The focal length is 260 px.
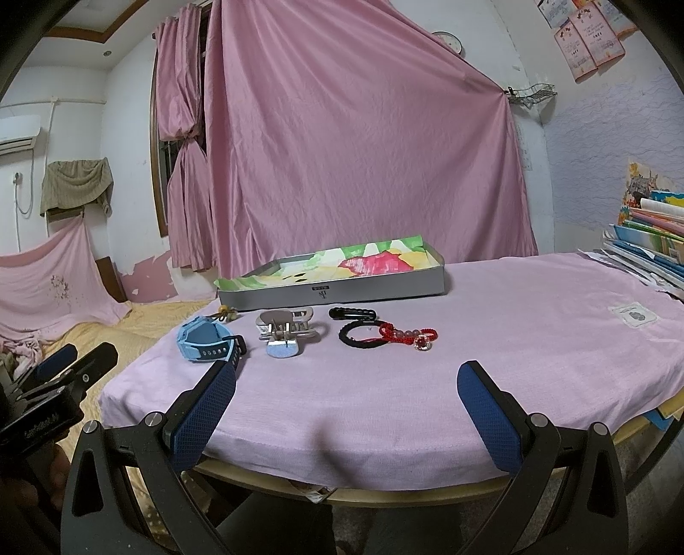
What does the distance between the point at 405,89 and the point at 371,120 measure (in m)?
0.242

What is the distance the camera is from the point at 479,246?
3.581ft

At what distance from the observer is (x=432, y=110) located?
0.971 m

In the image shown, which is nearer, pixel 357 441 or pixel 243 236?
pixel 357 441

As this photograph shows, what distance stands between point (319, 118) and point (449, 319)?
119.8 centimetres

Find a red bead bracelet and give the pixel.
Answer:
(411, 335)

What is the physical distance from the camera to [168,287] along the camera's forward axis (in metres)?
1.748

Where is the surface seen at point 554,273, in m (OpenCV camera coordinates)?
(0.341, -0.024, 0.324)

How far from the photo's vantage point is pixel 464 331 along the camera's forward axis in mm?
235

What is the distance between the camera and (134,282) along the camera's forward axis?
6.064 feet

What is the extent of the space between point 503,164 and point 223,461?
1.388 metres

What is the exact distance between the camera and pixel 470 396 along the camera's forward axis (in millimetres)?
91

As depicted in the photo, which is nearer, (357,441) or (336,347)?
(357,441)

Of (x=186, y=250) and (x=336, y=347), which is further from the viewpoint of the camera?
(x=186, y=250)

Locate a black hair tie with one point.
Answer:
(357,333)

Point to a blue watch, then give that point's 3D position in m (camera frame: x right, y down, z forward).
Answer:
(205,342), at (-0.150, 0.059, 0.254)

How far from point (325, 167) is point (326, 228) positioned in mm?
288

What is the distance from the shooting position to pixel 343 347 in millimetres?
251

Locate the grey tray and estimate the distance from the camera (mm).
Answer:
(334, 293), 347 mm

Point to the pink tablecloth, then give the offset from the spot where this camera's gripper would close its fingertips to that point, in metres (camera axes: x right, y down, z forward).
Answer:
[492, 333], offset (0.141, 0.007, 0.091)

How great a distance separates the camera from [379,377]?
0.196m

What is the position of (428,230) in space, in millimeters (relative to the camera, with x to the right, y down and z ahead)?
(380, -259, 1126)
